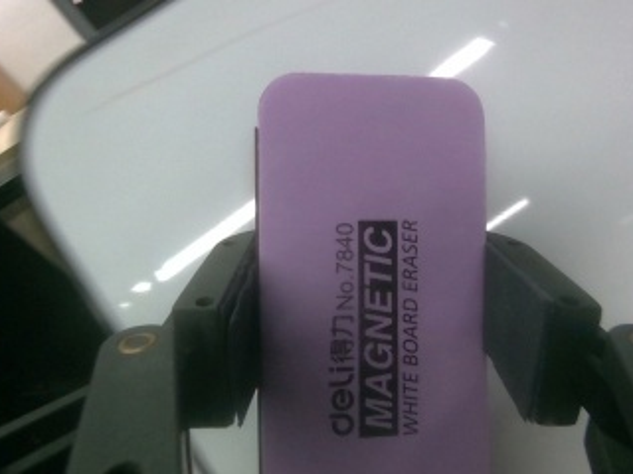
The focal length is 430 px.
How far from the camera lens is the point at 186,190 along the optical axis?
0.13m

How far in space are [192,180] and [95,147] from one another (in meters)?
0.03

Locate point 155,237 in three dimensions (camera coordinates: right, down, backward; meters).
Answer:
(-0.047, 0.000, -0.126)

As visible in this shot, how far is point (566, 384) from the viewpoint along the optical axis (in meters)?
0.07

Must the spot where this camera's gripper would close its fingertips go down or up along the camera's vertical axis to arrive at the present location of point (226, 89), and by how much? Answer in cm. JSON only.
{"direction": "up", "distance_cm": 5.0}

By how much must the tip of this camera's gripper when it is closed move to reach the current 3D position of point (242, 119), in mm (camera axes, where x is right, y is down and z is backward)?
(-35, -41, -14)

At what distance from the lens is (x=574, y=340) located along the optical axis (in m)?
0.07

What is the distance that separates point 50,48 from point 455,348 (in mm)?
4176

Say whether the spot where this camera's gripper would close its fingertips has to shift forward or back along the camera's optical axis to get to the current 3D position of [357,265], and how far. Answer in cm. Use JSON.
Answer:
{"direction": "back", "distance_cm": 2.7}

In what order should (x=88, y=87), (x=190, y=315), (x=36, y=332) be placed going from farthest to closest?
(x=36, y=332)
(x=88, y=87)
(x=190, y=315)

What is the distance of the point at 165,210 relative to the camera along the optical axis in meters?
0.13

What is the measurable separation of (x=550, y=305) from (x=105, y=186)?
118 millimetres

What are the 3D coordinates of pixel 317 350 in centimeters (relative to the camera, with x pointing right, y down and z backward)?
(0.0, 2.3, -8.7)

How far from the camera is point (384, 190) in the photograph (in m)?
0.08

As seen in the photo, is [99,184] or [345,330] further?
[99,184]

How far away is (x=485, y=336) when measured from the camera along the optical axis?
8.7 centimetres

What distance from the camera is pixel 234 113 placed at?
4.96 inches

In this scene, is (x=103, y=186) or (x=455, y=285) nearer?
(x=455, y=285)

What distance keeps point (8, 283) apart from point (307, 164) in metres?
1.23

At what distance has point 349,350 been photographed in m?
0.09

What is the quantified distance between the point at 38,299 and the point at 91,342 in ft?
0.66

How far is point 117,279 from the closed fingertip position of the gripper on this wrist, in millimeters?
72

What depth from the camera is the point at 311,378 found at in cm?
8.7

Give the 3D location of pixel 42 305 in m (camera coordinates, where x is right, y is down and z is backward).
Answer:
(-0.712, 0.178, -1.119)

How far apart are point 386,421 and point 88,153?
10.9 centimetres

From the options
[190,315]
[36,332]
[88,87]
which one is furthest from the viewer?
[36,332]

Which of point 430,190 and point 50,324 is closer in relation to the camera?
point 430,190
